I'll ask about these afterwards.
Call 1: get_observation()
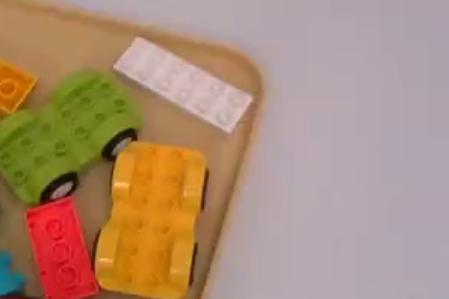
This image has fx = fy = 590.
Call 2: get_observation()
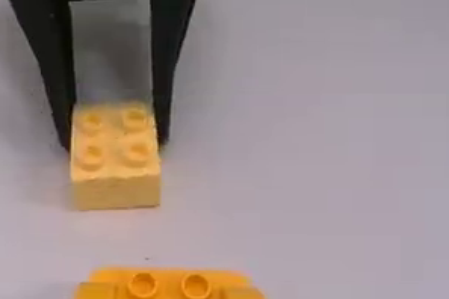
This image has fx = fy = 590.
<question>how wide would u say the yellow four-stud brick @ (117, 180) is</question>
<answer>1.2 inches</answer>
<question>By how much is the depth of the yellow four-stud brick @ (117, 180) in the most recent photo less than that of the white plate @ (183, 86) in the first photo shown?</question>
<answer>7.7 inches</answer>
